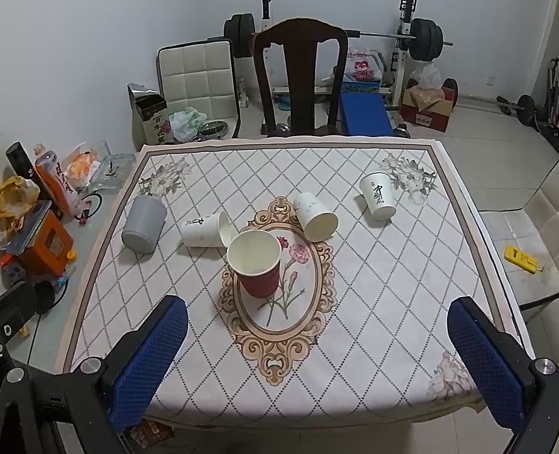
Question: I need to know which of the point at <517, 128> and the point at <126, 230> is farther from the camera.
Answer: The point at <517, 128>.

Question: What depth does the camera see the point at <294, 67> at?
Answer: Approximately 4.2 ft.

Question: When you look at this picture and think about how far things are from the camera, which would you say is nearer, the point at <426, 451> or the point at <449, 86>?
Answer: The point at <426, 451>.

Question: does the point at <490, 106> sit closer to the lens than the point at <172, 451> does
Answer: Nope.

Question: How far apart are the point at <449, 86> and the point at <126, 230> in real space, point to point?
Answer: Approximately 8.2 ft.

